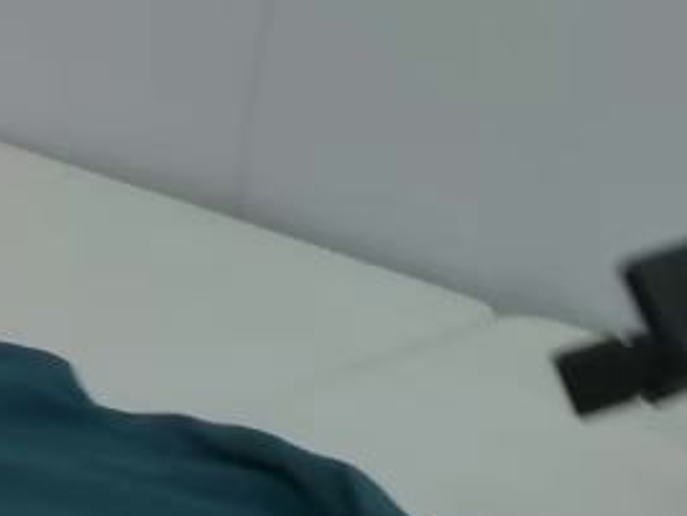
[INFO] the spot at pixel (218, 121) depth estimate: 1.01 m
[INFO] depth at the spot at pixel (555, 113): 0.89 m
[INFO] closer one (the spot at pixel (430, 353), the spot at pixel (88, 371)): the spot at pixel (88, 371)
[INFO] deeper of the spot at pixel (333, 369) and the spot at pixel (277, 118): the spot at pixel (277, 118)
[INFO] true distance the spot at pixel (88, 371) to the spot at pixel (430, 353): 0.20 m
[INFO] point-to-point distance the spot at pixel (218, 121)–the spot at pixel (333, 369): 0.31 m
[INFO] measured distance the spot at pixel (555, 113) to the spot at pixel (420, 501): 0.35 m
[INFO] the spot at pixel (420, 501) z distance from camera: 0.60 m
